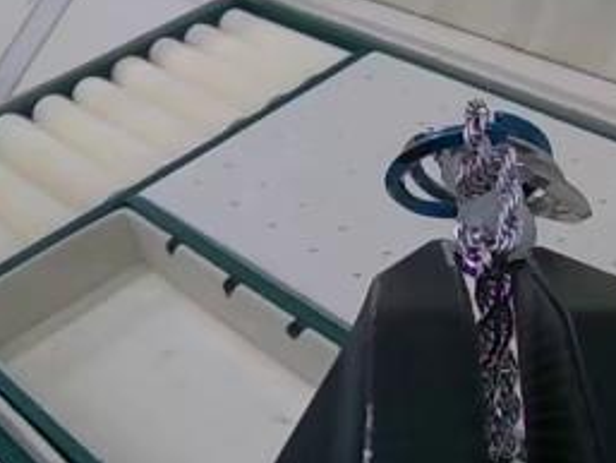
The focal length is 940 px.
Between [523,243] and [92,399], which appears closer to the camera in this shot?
[523,243]

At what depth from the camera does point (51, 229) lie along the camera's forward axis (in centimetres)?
25.3

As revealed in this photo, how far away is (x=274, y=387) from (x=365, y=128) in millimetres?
82

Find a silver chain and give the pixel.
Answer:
(478, 185)

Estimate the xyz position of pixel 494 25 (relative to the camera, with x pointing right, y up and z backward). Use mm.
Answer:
(60, 66, -298)

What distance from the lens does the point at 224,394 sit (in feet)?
0.715

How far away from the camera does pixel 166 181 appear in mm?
259

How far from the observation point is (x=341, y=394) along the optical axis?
7.3 centimetres

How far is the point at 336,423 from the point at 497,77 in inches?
8.64

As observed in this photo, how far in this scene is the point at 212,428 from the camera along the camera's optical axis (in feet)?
0.686

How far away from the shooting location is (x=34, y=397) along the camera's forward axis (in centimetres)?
22.0

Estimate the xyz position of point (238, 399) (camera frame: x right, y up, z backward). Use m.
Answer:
(-0.015, -0.038, -0.217)

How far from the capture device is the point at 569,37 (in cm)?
27.8

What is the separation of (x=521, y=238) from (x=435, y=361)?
28 millimetres

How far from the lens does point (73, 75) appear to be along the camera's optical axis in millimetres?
314

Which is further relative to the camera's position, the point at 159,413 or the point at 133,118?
the point at 133,118

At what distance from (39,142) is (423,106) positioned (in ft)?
0.371

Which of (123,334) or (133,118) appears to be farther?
(133,118)
